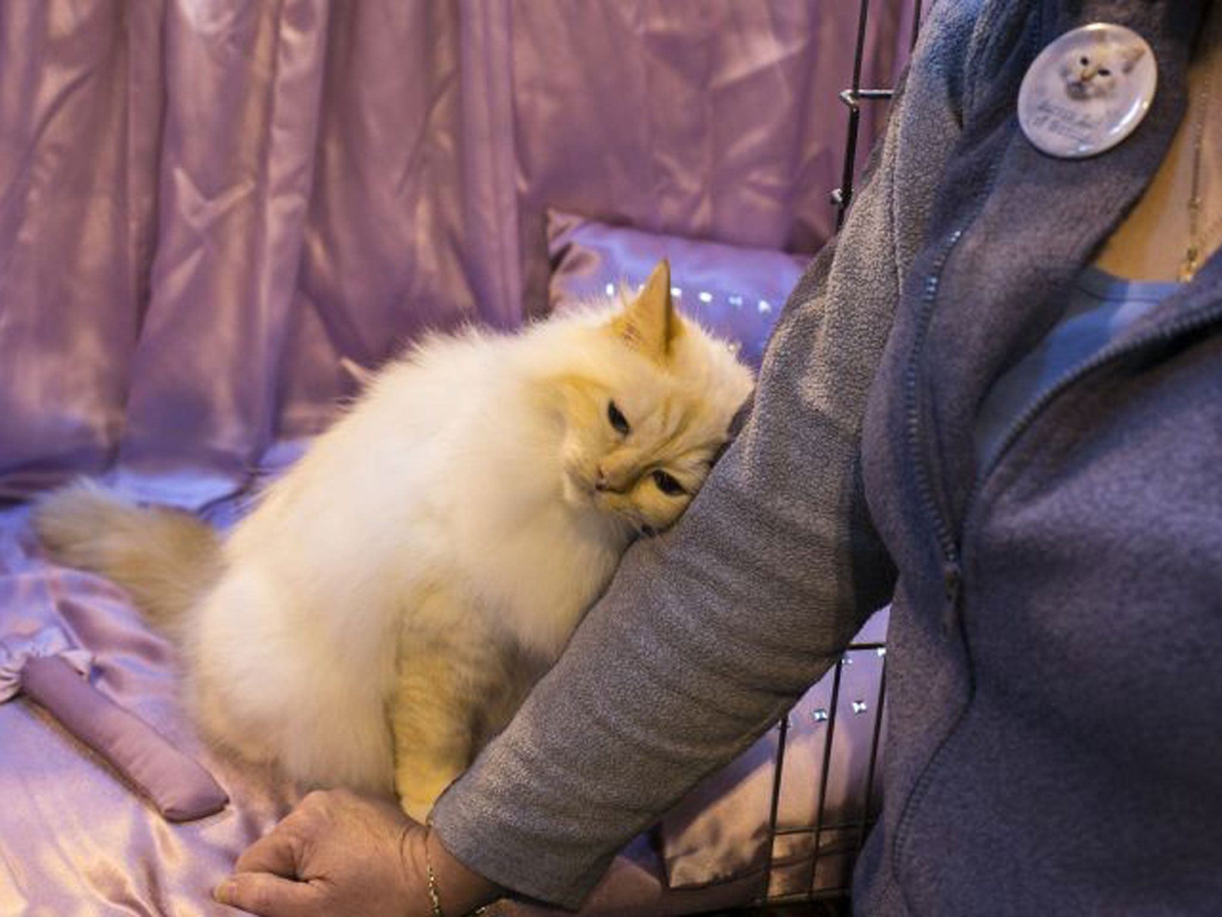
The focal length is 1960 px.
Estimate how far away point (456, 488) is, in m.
0.98
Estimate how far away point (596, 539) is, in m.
0.97
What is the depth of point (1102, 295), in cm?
72.3
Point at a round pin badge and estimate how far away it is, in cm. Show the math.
Location: (1088, 91)
Endpoints: (1030, 141), (1145, 40)
Size in pixels = √((1145 − 1030)² + (141 − 40)²) = 153 px
Real size ≈ 5.6 cm
Distance from the camera = focal length × real size ÷ size in pixels = 1960 × 5.6 ÷ 153 = 71.7 cm
